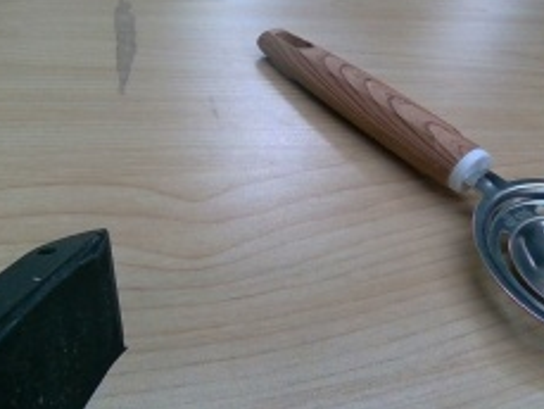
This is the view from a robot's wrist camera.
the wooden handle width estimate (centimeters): 1.8
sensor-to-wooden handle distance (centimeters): 18.4
